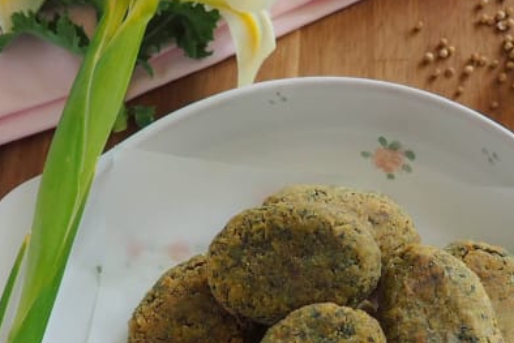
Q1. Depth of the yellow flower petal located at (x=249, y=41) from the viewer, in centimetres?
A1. 57 centimetres.

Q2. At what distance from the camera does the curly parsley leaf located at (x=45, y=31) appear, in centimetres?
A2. 60 centimetres.

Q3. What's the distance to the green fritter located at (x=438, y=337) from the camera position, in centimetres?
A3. 49 centimetres.

